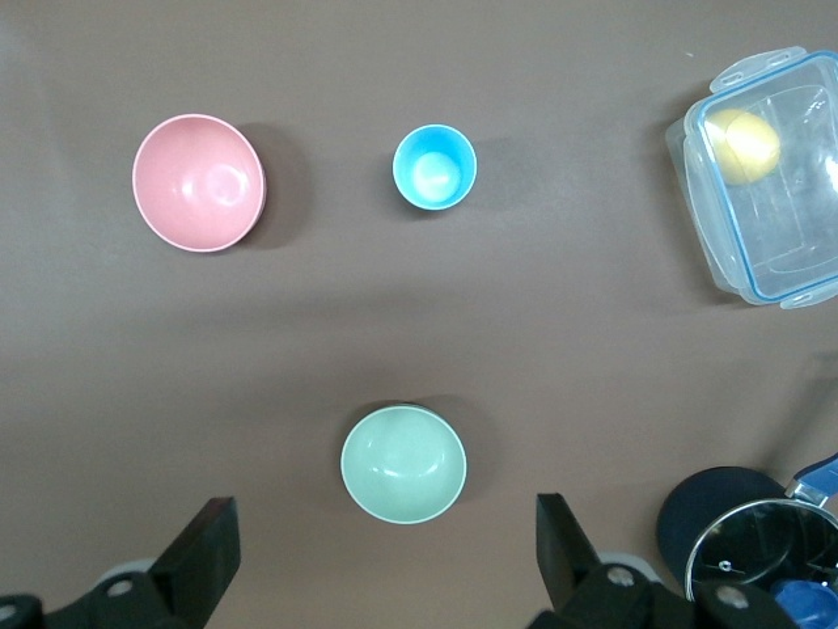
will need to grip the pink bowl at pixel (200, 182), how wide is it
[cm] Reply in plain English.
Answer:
The real width of the pink bowl at pixel (200, 182) is roughly 13.5 centimeters.
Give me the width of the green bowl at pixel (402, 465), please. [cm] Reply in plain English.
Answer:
The width across the green bowl at pixel (402, 465) works out to 13.9 centimeters.
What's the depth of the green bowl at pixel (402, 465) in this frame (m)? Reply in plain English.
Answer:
The distance from the camera to the green bowl at pixel (402, 465) is 0.590 meters.
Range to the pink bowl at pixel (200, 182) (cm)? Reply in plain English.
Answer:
The camera sees the pink bowl at pixel (200, 182) at a depth of 54.1 centimeters.
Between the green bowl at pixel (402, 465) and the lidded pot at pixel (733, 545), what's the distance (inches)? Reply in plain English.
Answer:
The distance separating the green bowl at pixel (402, 465) and the lidded pot at pixel (733, 545) is roughly 14.0 inches.
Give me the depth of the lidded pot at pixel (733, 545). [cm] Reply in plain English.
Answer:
The distance between the lens and the lidded pot at pixel (733, 545) is 51.1 centimeters.
